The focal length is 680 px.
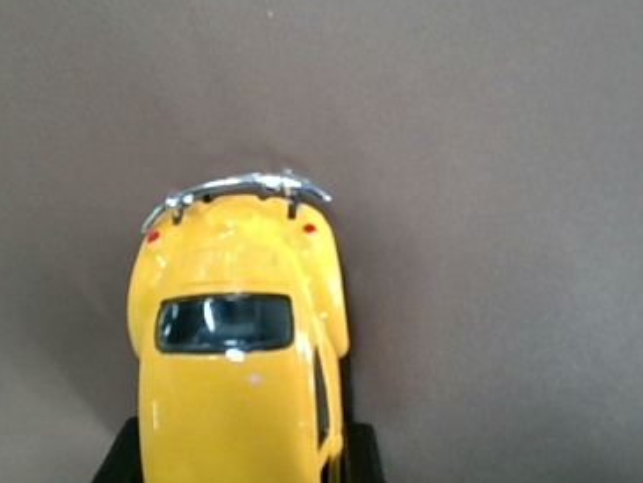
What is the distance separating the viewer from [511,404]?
16.1cm

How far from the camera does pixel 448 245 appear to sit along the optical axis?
6.02 inches

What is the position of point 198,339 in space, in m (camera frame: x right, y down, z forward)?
(-0.023, 0.018, 0.128)

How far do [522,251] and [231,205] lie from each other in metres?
0.07

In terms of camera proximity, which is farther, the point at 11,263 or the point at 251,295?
the point at 11,263

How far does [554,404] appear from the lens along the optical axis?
16.0 centimetres

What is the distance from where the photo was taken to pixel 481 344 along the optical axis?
0.518 ft

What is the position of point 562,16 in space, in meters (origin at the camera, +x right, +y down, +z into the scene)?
(0.050, -0.047, 0.141)

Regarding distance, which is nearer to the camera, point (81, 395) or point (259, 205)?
point (259, 205)

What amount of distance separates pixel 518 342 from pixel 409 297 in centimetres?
2.7

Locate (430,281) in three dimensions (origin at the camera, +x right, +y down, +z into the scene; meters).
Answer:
(0.024, 0.009, 0.155)

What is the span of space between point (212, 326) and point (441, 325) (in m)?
0.06

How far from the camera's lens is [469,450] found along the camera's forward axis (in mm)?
164

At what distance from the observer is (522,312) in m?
0.16

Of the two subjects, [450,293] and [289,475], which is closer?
[289,475]

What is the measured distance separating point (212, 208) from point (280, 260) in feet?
0.06

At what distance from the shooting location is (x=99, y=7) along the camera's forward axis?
14.4 centimetres

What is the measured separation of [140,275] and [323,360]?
0.132 feet

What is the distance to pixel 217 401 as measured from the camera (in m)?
0.13

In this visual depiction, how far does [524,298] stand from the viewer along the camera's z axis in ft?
0.51

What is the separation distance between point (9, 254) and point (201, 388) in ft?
0.21
